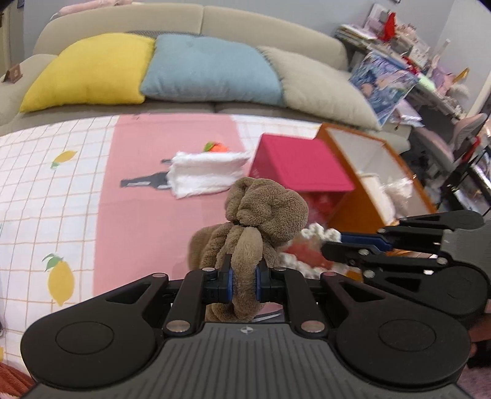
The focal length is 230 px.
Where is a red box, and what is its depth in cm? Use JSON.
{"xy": [302, 165], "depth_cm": 30.2}
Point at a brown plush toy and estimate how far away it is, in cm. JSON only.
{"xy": [264, 215], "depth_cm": 15.7}
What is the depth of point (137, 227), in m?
0.311
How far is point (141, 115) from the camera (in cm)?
48.2
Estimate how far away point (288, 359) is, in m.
0.047
